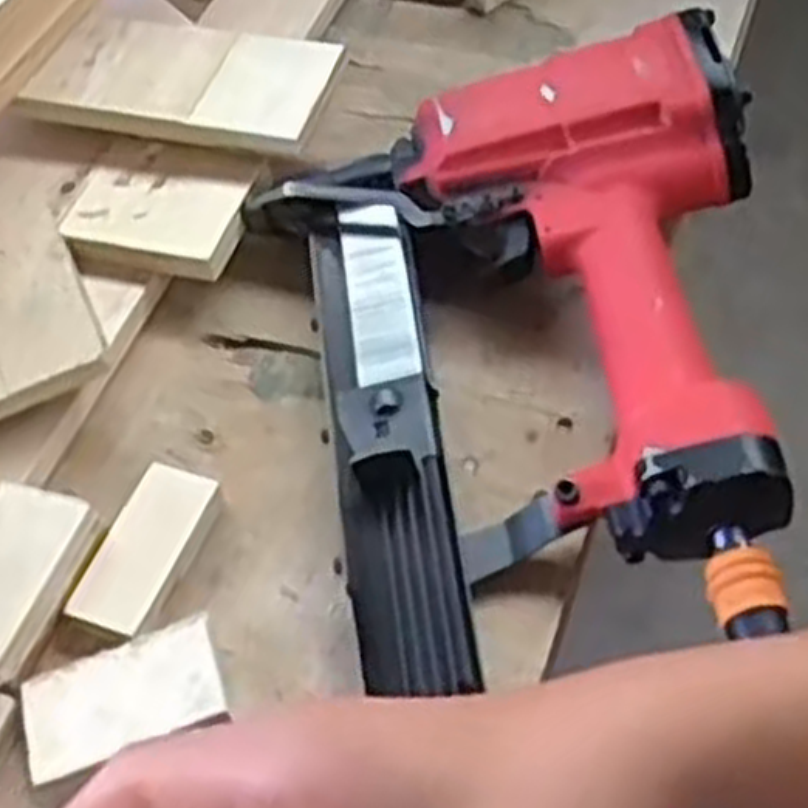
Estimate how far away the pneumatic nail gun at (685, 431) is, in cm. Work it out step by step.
Opposite edges: (586, 46), (733, 640)
Physical size ~ 26.1 cm
Apparent size = sqrt((733 - 586)**2 + (640 - 46)**2) = 612 px
Focal length ~ 1230 px
Depth = focal length * physical size / apparent size = 1230 * 26.1 / 612 = 52.5 cm
